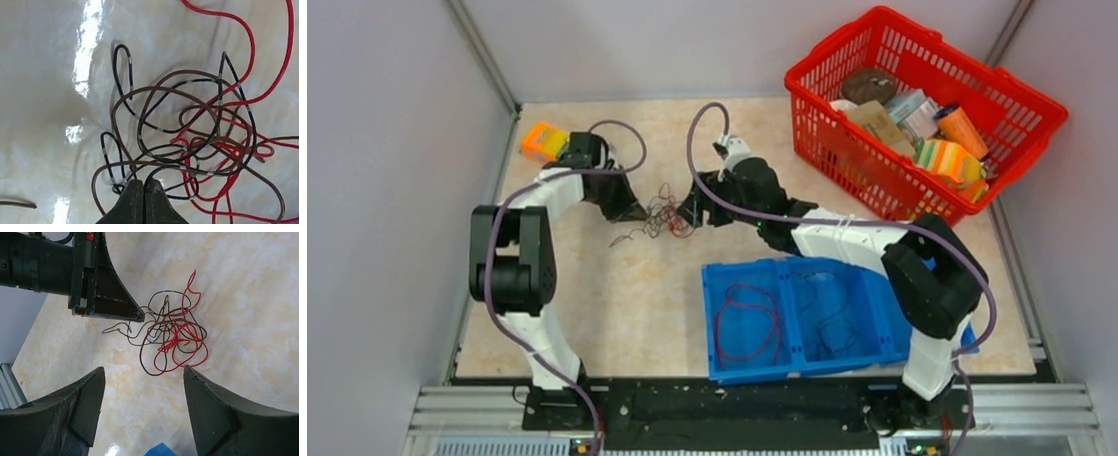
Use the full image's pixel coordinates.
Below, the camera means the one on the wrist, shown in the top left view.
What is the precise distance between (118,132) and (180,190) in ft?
0.24

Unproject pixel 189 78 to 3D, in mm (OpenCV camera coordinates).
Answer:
(21, -17, 182)

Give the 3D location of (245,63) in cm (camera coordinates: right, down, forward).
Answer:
(5.5, -2.7, 19.9)

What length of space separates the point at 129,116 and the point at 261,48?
0.09 m

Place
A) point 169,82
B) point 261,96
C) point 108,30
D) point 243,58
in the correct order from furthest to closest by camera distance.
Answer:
1. point 261,96
2. point 243,58
3. point 169,82
4. point 108,30

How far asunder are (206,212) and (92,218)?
0.09m

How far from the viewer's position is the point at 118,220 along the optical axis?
9.5cm

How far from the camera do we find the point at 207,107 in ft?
0.60

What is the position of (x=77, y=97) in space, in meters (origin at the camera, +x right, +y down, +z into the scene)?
(-0.032, -0.006, 0.152)

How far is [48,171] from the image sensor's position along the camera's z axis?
0.16 m

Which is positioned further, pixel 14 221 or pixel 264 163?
pixel 264 163

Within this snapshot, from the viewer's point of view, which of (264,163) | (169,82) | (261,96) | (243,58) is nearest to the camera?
(169,82)

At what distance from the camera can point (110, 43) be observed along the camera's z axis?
0.15 meters

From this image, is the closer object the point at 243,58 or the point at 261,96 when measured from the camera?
the point at 243,58

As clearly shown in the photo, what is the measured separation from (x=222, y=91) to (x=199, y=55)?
0.090 ft

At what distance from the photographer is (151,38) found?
0.520 ft

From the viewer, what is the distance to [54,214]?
17.6cm

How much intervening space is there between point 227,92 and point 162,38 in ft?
0.19

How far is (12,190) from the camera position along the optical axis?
156mm

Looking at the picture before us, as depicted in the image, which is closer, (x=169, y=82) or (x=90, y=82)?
(x=90, y=82)

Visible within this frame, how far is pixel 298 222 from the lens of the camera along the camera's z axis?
1.167 ft

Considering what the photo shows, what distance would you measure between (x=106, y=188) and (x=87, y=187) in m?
0.01

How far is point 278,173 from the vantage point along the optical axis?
282 mm
